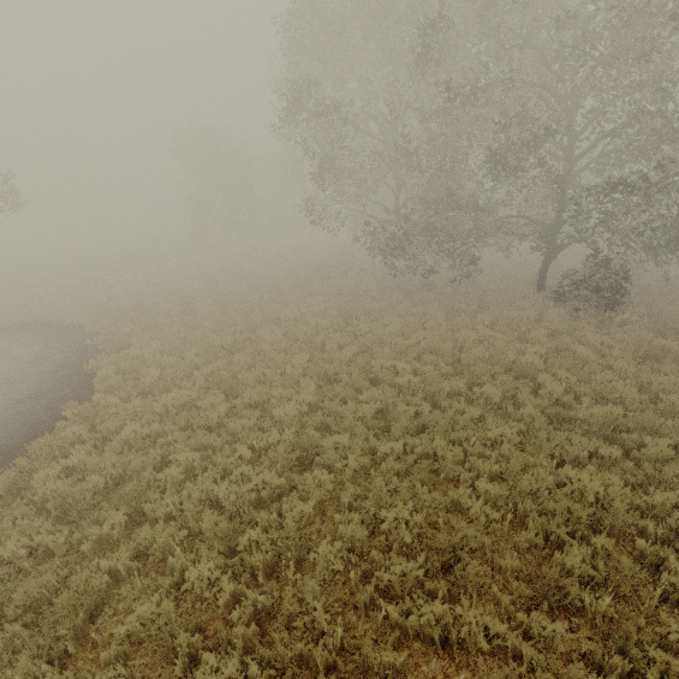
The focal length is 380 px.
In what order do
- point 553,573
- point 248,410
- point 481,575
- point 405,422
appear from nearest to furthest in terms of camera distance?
point 553,573 → point 481,575 → point 405,422 → point 248,410

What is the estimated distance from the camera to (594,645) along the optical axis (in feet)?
13.1

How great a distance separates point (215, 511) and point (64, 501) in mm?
2478

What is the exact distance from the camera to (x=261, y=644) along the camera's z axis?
4410mm

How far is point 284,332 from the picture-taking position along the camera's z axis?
1504 cm

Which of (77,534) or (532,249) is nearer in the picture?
(77,534)

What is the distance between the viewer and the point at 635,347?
38.1ft

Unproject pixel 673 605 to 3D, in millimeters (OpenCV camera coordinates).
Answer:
(4122, 3286, 4649)

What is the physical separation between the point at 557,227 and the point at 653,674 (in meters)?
17.2

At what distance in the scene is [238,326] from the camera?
50.2ft

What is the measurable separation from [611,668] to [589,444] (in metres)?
4.52

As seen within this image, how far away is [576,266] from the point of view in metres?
25.4

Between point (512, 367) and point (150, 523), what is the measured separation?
9778 mm

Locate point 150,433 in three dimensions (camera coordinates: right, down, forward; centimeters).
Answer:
(-415, 208, 834)

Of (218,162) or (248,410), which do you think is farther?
(218,162)

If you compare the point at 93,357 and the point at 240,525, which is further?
the point at 93,357

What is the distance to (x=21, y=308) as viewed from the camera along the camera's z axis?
17.6 meters

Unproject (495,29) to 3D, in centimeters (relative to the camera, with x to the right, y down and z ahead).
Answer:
(575, -1138, 1469)

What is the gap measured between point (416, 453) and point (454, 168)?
55.7 ft

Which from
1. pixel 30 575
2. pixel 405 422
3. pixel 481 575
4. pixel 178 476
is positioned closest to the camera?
pixel 481 575

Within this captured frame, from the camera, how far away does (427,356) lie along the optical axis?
37.2 ft
